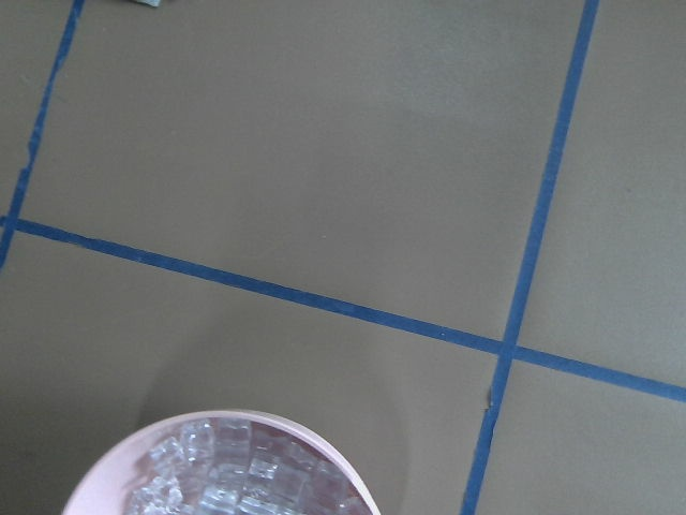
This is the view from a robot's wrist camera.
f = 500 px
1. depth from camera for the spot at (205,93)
39.6 centimetres
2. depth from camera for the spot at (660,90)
36.6 centimetres
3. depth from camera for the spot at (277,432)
32.9 centimetres
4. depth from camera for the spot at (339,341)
37.4 centimetres
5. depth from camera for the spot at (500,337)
36.4 centimetres
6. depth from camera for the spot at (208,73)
39.7 centimetres
